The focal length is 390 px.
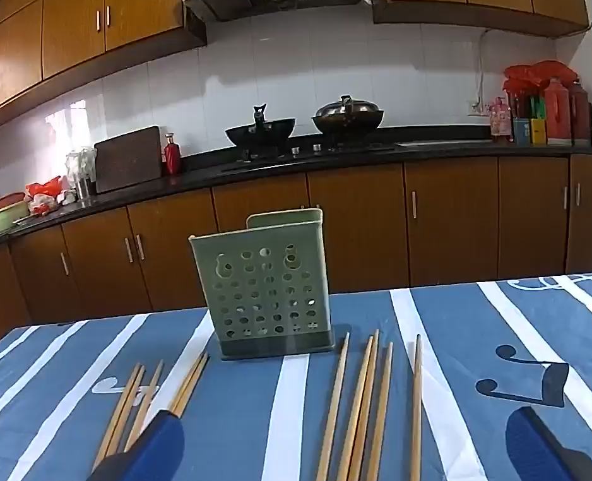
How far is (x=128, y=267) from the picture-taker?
1573mm

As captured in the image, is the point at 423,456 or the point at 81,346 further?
the point at 81,346

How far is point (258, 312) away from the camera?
0.393 meters

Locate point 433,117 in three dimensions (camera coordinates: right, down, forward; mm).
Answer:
(706, -680, 1920)

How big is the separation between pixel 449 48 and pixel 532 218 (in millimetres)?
1042

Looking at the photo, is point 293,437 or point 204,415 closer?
point 293,437

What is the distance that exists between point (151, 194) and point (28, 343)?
40.98 inches

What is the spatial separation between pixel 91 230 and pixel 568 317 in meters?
1.688

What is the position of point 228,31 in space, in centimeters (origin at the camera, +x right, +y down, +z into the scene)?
(-38.8, -112.6, 184.9)

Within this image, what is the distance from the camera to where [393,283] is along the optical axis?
157.3cm

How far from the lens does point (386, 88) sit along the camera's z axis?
6.223ft

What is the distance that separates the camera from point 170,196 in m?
1.497

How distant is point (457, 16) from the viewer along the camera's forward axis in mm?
1633

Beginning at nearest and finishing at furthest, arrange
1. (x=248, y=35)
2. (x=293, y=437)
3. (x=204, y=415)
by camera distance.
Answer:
1. (x=293, y=437)
2. (x=204, y=415)
3. (x=248, y=35)

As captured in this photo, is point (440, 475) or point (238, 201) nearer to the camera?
point (440, 475)

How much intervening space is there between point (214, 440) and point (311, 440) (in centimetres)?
8.2

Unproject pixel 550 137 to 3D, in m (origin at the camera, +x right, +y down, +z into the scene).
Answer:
(1.246, -0.578, 1.615)

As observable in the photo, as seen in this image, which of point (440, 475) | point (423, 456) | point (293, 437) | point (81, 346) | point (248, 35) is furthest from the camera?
point (248, 35)

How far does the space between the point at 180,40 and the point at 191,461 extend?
6.269 feet

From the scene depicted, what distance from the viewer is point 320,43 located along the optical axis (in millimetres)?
1854

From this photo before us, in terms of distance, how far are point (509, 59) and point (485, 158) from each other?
3.015 feet

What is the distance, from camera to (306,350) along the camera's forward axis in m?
0.401

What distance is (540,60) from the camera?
1.782 m
